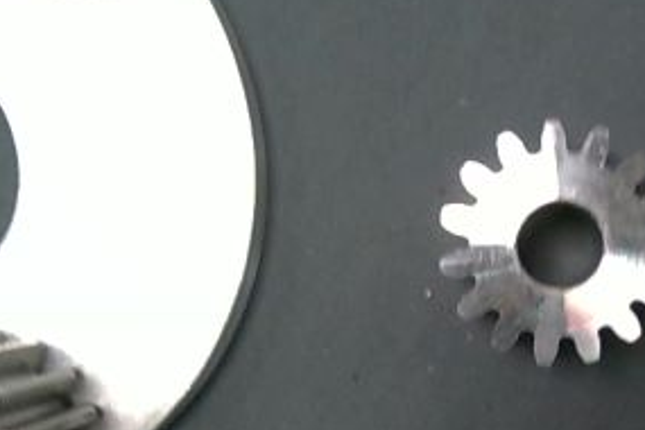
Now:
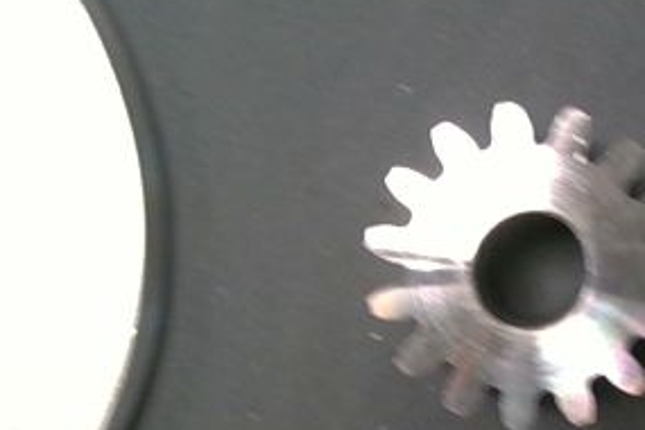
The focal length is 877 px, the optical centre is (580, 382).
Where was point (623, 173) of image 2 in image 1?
[632, 177]
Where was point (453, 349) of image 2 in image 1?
[499, 300]
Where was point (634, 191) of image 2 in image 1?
[639, 190]
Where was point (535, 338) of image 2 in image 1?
[561, 295]
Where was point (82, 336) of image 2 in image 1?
[199, 279]
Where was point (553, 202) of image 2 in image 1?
[579, 195]
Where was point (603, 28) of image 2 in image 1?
[618, 66]
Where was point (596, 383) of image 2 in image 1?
[603, 332]
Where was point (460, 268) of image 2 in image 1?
[509, 240]
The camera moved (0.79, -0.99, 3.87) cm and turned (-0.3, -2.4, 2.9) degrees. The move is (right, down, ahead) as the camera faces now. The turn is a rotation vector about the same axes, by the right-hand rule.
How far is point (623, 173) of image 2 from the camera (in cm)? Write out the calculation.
In image 1: (632, 177)
Lens distortion: small
With the camera's turn undone = (632, 177) rotated by (0.3, 2.4, -2.9) degrees = (658, 168)
Parallax in x = 658 − 623 = 35 px
Pixels from centre = 658 − 580 = 78 px
Depth = (focal length × move right − pixels from centre × move ahead) / parallax = (877 × 0.79 − 78 × 3.87) / 35 = (692.83 − 301.86) / 35 = 390.97 / 35 = 11.2 cm
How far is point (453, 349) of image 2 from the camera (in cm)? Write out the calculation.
In image 1: (499, 300)
Lens distortion: small
With the camera's turn undone = (499, 300) rotated by (0.3, 2.4, -2.9) degrees = (532, 299)
Parallax in x = 532 − 453 = 79 px
Pixels from centre = 532 − 580 = -48 px
Depth = (focal length × move right − pixels from centre × move ahead) / parallax = (877 × 0.79 − (-48) × 3.87) / 79 = (692.83 − (-185.76)) / 79 = 878.59 / 79 = 11.1 cm
